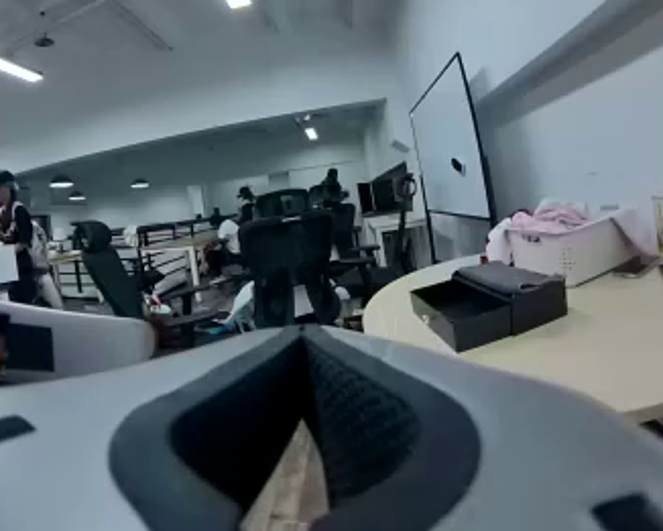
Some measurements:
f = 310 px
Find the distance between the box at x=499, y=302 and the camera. Roughly 0.59 m
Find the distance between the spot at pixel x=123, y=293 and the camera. Roughly 1.28 m
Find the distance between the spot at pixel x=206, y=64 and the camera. Roughly 3.02 m
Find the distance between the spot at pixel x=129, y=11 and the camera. Roughly 2.09 m
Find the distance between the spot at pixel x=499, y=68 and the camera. Roughly 1.17 m
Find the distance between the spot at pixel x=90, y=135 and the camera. Roughly 3.23 m
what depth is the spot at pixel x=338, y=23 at Roughly 2.91 m
